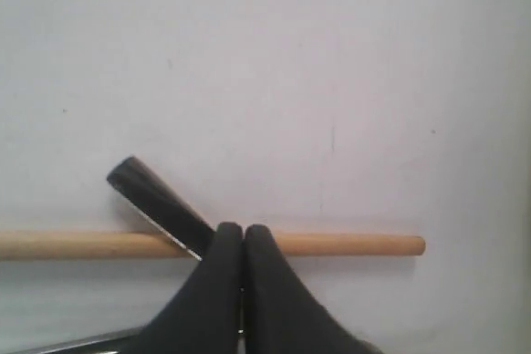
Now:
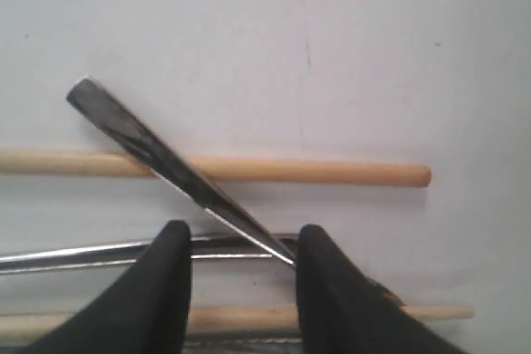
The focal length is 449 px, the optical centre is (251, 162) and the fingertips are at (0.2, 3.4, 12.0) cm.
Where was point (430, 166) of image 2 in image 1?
[424, 237]
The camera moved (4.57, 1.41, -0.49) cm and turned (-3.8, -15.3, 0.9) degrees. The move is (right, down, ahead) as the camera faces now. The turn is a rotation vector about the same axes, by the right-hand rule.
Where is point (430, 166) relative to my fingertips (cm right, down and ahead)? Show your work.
Match in image 1: (424, 237)
Lens distortion: small
Corrected for the turn = (424, 237) rotated by (3.8, 15.3, -0.9) degrees = (580, 212)
Disparity in x = 580 - 430 = 150 px
Pixels from centre = 580 - 251 = 329 px
Depth = (focal length * move right - pixels from centre * move ahead) / disparity = (449 * 4.57 - 329 * (-0.49)) / 150 = (2051.93 - (-161.21)) / 150 = 2213.14 / 150 = 14.8 cm
Right of the camera = (x - centre x) * depth / focal length = (430 - 251) * 14.8 / 449 = 5.9 cm
Down from the camera = (y - centre y) * depth / focal length = (166 - 162) * 14.8 / 449 = 0.1 cm
Offset = (right, down, depth) - fingertips = (5.9, 0.1, 14.8) - (0.2, 3.4, 12.0) = (5.7, -3.3, 2.8) cm
Would closing now pinch that exact spot? no
